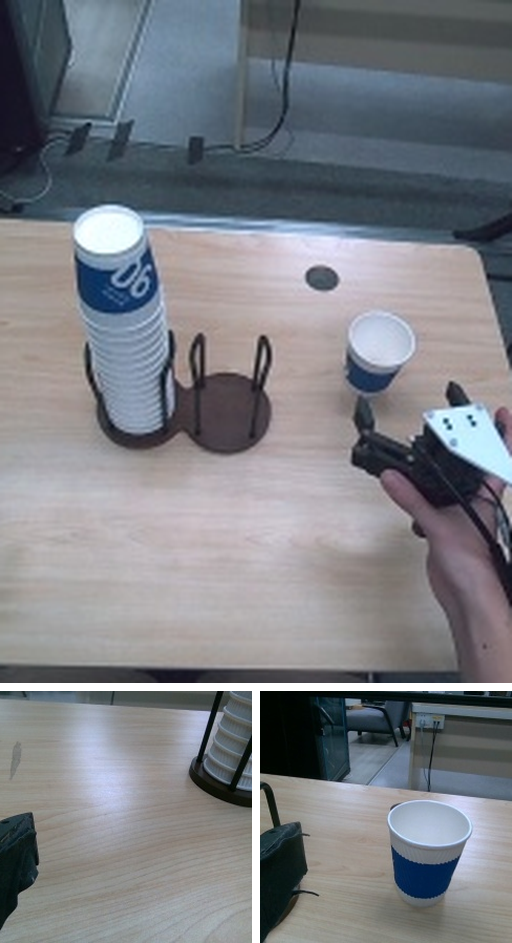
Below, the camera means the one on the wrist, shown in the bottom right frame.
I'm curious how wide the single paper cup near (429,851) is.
62 millimeters
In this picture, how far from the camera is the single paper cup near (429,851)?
186 millimeters
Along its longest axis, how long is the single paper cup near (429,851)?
108 millimeters
